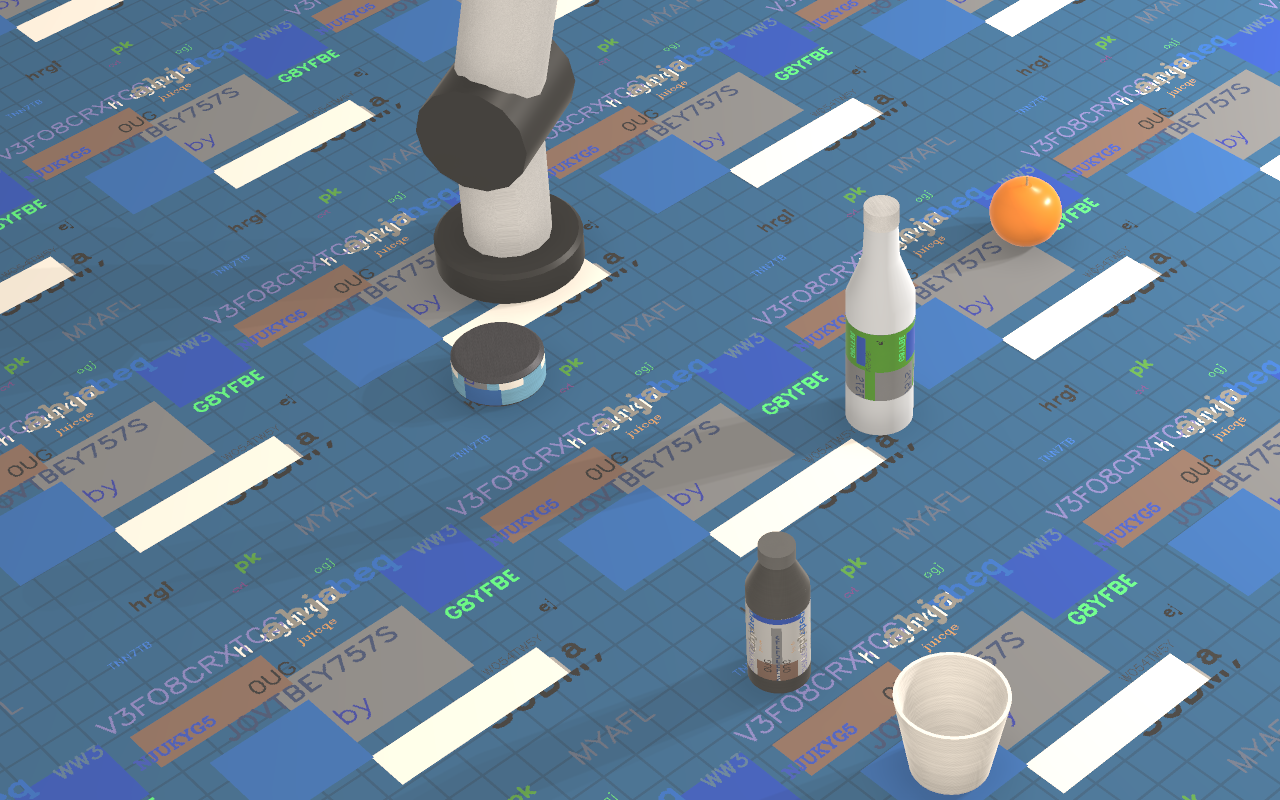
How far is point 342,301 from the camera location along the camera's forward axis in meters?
2.747

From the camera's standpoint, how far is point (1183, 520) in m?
2.474

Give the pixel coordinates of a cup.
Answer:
(951, 719)

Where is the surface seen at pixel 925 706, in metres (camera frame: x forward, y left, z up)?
(2.281, -0.223, -0.239)

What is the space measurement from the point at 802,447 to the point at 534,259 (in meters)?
0.337

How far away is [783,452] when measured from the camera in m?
2.561

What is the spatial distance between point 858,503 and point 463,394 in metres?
0.378

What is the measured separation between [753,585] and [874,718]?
0.489ft

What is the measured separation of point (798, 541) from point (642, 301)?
354 mm

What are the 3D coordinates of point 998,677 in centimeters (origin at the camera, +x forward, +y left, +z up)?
(224.5, -27.5, -21.3)

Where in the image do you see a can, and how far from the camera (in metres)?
(498, 364), 2.614 metres

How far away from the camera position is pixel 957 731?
2298 millimetres

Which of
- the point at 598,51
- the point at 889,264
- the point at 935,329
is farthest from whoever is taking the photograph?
the point at 598,51

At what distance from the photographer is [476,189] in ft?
8.806

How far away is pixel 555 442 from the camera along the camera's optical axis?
2584 mm

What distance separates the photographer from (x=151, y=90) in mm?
3021

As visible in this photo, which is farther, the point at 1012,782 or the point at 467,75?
the point at 467,75

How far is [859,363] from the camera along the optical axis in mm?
2526

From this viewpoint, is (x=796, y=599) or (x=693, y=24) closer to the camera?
(x=796, y=599)
